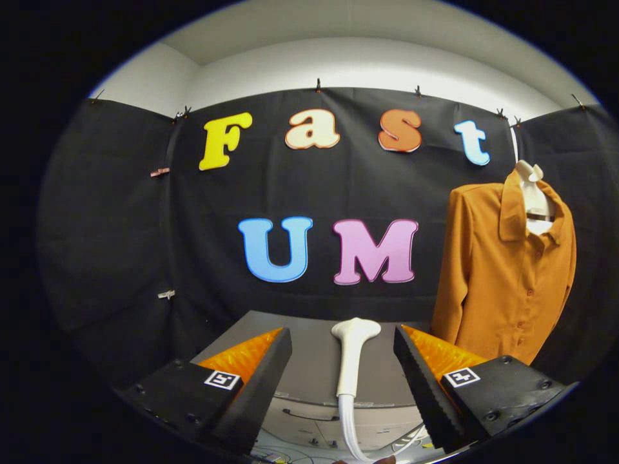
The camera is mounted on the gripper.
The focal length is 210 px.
camera range to the grey table at 307,361: 389 mm
camera range to pixel 481,288: 304 mm
camera range to pixel 216,153: 910 mm
camera range to pixel 262,260: 935 mm
camera range to pixel 205,283: 990 mm
camera range to pixel 455,225: 343 mm
